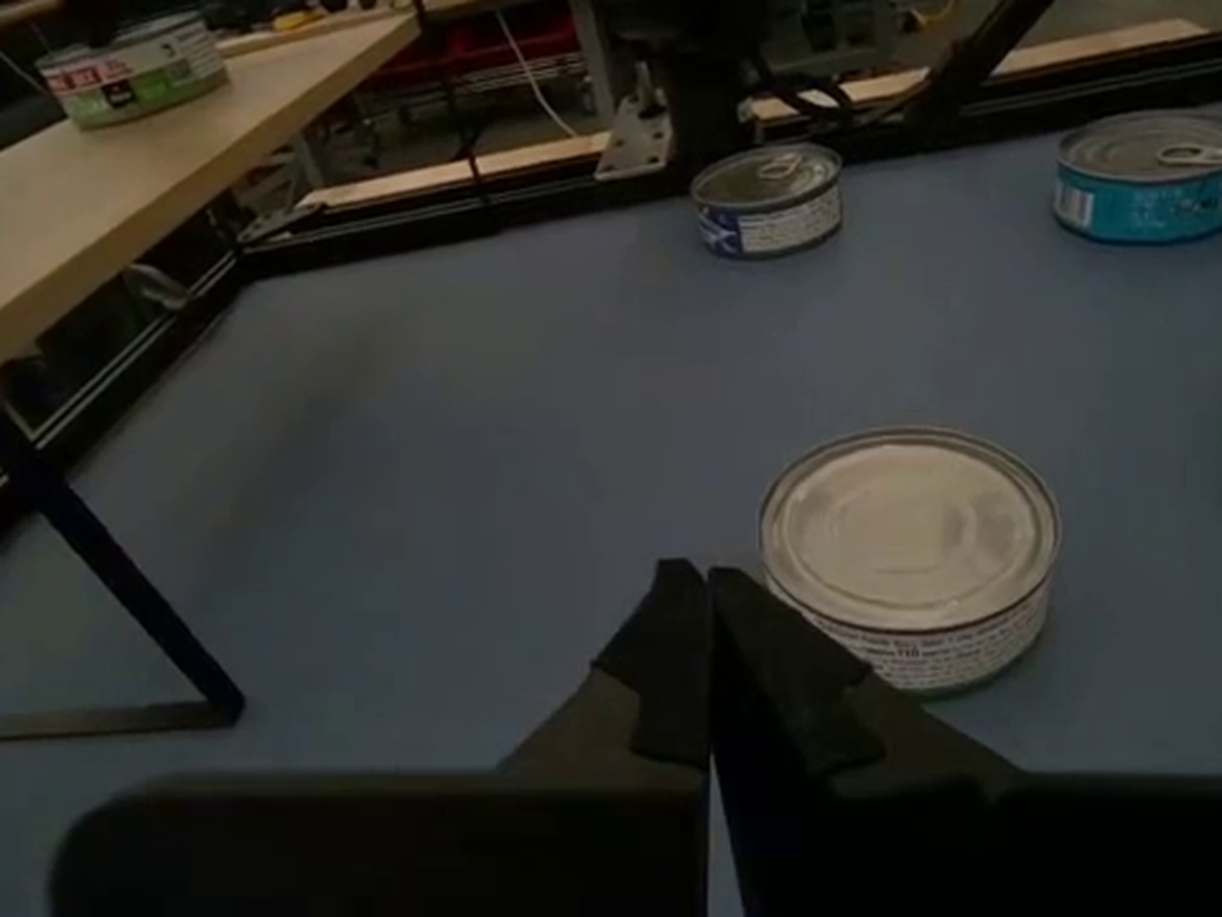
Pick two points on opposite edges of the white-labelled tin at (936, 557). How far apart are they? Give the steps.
Actual span: about 8.5 cm
Endpoints: (806, 456), (1037, 636)
Span in pixels = sqrt((1037 - 806)^2 + (636 - 456)^2) = 293 px
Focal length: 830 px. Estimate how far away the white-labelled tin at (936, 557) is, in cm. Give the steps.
Distance = focal length * actual span / span in pixels = 830 * 8.5 / 293 = 24.1 cm
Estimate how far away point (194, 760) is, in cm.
27.3
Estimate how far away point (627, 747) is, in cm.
6.1
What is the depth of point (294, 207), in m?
0.68
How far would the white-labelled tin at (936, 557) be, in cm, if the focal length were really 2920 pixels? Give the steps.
Distance = focal length * actual span / span in pixels = 2920 * 8.5 / 293 = 84.7 cm
